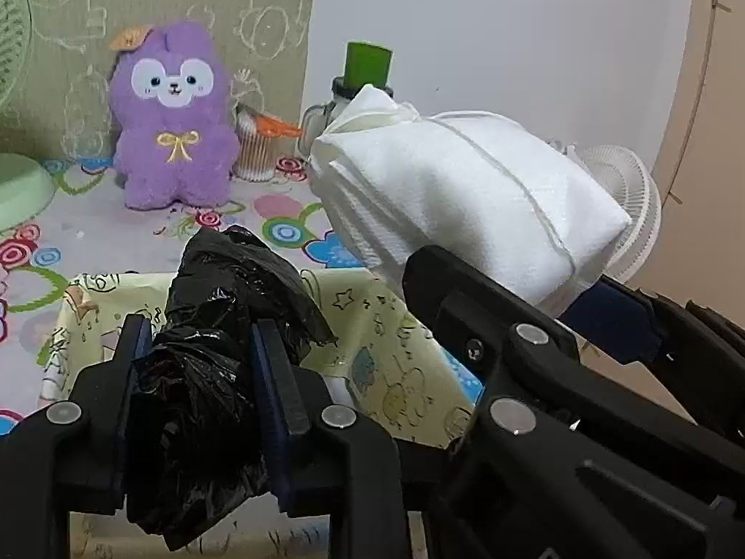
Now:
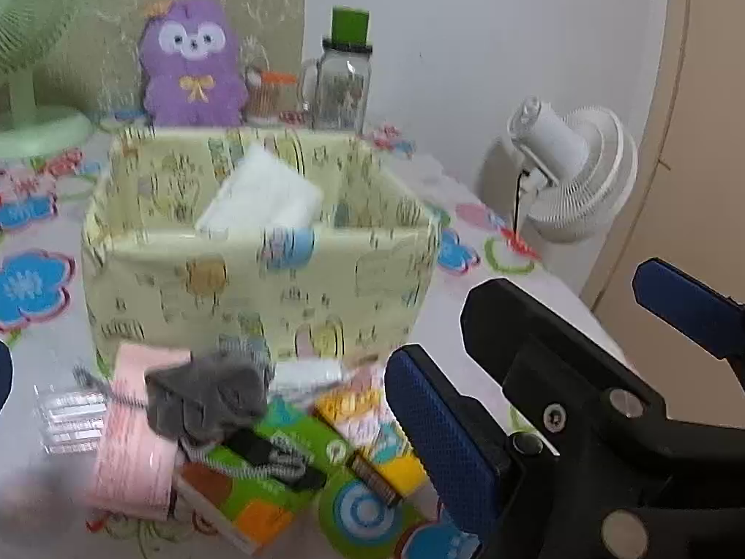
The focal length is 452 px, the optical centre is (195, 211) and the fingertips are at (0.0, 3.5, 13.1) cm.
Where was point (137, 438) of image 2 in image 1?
out of view
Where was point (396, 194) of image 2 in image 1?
[445, 389]
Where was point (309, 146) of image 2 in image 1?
[331, 287]
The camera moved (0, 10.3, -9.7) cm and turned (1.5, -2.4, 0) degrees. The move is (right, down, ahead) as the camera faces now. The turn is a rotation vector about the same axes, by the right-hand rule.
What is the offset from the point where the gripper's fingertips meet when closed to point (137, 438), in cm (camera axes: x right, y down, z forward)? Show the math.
In image 1: out of view, so can't triangulate
Estimated depth ≈ 19.8 cm
Right of the camera ≈ -2.8 cm
Down from the camera ≈ 11.0 cm
From the fingertips = (right, down, depth) - fingertips = (-2.8, 11.0, 19.8) - (0.0, 3.5, 13.1) = (-2.8, 7.5, 6.7) cm
Between the fingers? no
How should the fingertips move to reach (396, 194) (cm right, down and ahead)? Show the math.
In image 1: (445, 389)
Lens distortion: too large to triangulate
Estimated depth ≈ 27.0 cm
Right of the camera ≈ 12.9 cm
Down from the camera ≈ -1.1 cm
From the fingertips = (right, down, depth) - fingertips = (12.9, -1.1, 27.0) - (0.0, 3.5, 13.1) = (12.9, -4.6, 13.9) cm
Between the fingers? no
